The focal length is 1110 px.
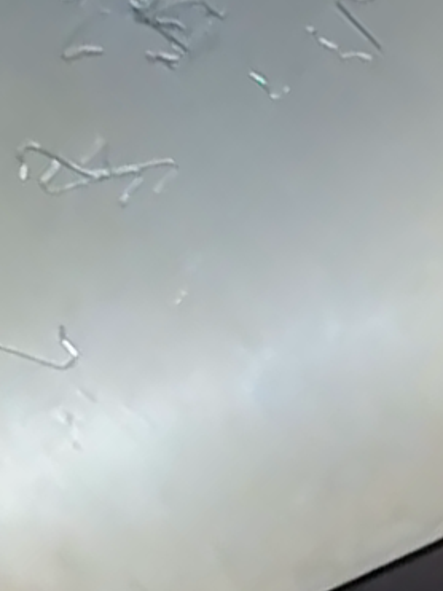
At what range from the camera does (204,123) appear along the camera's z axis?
16.22 inches

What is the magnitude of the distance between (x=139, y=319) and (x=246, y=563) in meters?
0.09

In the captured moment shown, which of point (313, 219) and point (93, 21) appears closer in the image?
point (313, 219)

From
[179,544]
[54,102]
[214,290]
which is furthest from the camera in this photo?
[54,102]

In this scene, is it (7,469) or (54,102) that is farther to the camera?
(54,102)

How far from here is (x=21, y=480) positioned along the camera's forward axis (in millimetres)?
343

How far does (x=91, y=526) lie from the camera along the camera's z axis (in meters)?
0.33

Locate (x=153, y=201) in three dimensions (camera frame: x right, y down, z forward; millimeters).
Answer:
(-24, -33, 396)

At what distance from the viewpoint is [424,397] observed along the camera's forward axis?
34.9 cm

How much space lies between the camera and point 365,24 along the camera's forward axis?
0.43 m

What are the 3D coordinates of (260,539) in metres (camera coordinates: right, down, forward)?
(0.012, 0.073, 0.329)

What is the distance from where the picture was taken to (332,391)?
0.35m

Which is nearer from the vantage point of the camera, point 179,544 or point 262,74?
point 179,544

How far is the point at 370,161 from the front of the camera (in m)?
0.40

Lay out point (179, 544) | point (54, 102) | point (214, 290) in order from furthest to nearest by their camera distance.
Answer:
point (54, 102) > point (214, 290) > point (179, 544)

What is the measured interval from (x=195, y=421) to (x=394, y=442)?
63mm

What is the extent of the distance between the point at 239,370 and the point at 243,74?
4.92 inches

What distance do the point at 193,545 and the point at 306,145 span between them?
0.15m

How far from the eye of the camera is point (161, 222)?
1.283ft

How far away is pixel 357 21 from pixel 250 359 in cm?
15.0

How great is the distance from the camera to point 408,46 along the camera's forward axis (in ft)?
1.38

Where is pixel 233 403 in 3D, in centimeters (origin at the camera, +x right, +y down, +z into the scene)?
(0.4, 3.5, 35.3)

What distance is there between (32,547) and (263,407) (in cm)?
8.3
